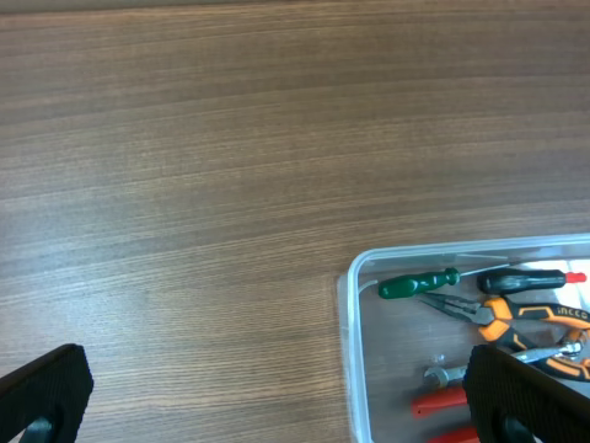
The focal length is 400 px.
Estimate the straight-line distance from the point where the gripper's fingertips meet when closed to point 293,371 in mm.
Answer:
264

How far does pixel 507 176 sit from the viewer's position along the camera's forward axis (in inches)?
15.46

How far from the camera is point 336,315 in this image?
0.353 m

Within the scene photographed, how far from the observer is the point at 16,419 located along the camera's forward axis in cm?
6.8

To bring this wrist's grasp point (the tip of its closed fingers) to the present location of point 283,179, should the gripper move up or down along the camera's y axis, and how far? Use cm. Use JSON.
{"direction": "up", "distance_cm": 7.4}

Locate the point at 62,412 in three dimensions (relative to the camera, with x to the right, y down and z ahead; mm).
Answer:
(-50, 41, 82)

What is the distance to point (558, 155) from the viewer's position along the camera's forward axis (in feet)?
1.317

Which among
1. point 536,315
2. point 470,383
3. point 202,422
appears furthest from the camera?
point 536,315

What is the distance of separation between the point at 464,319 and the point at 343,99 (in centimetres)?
23.3

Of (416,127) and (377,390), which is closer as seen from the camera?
(377,390)

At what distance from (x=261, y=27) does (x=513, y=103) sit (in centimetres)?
26.6

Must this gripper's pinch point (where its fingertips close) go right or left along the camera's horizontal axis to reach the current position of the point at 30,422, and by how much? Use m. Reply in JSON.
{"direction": "left", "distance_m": 0.045}

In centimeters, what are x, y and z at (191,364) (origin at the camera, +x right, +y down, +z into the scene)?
(-8.9, 12.2, 33.5)

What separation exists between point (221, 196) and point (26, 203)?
0.176 m

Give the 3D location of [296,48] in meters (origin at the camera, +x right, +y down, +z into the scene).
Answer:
(0.001, -0.173, 0.401)

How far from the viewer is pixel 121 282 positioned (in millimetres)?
344

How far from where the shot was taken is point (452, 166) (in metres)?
0.390

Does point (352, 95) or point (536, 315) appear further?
point (352, 95)

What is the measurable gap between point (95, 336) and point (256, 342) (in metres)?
0.138

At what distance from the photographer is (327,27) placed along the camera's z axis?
408 mm

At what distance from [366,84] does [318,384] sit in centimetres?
28.6

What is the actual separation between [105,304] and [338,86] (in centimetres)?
29.7

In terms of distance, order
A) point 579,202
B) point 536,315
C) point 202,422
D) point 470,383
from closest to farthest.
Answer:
point 470,383
point 202,422
point 536,315
point 579,202

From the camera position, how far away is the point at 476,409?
0.304 ft

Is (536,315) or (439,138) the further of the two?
(439,138)

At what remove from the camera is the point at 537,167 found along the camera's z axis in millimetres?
397

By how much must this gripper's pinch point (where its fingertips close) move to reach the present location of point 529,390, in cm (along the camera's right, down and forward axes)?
(4.7, -0.3, -2.1)
